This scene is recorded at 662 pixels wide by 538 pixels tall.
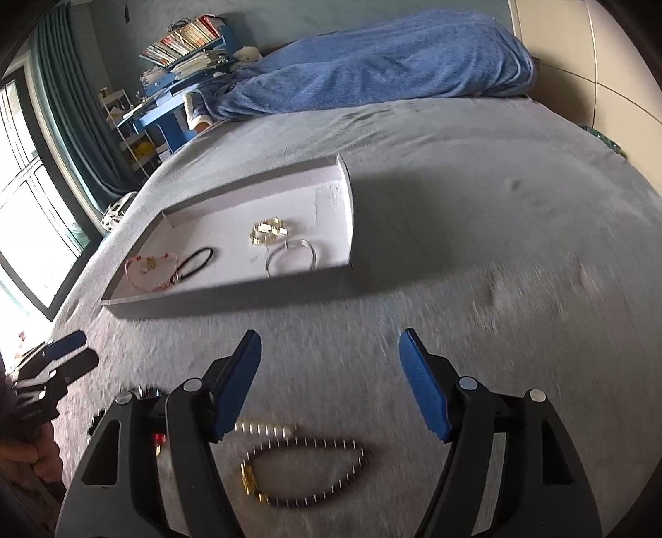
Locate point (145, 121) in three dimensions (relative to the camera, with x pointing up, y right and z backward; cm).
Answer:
(100.1, -122.1, -115.1)

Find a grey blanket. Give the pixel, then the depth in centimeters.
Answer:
(497, 248), 18.5 centimeters

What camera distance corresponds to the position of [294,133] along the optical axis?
1.769 feet

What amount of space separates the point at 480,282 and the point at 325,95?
2.840ft

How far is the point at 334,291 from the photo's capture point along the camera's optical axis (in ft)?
0.592

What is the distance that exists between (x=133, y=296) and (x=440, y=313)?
1.121ft

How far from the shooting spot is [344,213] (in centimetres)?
26.0

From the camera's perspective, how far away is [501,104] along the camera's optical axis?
513 millimetres

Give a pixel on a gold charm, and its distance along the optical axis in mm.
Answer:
(249, 477), 109 mm

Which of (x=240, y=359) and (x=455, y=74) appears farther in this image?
(x=455, y=74)

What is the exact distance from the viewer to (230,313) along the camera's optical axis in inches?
8.09

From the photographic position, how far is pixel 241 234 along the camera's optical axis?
0.282 meters

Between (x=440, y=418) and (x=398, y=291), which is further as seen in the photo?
(x=398, y=291)

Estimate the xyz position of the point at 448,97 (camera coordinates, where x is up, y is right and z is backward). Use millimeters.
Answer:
(567, 393, -617)

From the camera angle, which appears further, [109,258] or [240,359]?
[109,258]

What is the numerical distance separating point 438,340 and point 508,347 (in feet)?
0.164

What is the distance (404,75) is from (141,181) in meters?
2.114

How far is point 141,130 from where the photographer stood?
1189mm

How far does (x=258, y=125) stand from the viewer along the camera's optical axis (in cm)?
74.1
